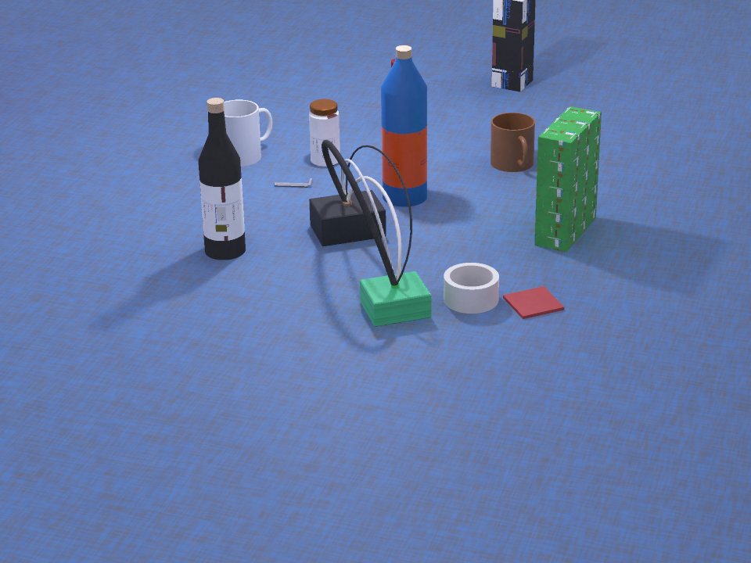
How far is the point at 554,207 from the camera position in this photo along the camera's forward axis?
3.163 meters

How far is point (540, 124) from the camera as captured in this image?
3.692m

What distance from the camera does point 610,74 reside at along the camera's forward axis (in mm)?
3925

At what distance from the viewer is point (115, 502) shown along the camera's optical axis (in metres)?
2.547

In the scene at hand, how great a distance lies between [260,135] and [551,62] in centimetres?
80.6

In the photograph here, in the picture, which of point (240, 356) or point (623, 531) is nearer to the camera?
point (623, 531)

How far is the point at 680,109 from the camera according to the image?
374.8 centimetres

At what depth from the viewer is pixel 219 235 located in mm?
3165

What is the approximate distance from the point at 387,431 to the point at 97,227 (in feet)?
2.928

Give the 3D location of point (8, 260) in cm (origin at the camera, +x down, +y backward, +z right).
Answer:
(-3.8, -320.1, -67.8)

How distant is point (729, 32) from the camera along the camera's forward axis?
4139 mm

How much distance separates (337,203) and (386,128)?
0.179 meters

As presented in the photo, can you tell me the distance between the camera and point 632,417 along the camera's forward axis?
2717 millimetres

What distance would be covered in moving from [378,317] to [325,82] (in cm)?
108.4

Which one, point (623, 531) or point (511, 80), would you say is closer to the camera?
point (623, 531)

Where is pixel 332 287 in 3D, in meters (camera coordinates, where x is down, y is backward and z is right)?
(0.010, -3.095, -0.076)

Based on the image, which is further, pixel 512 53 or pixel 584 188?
pixel 512 53
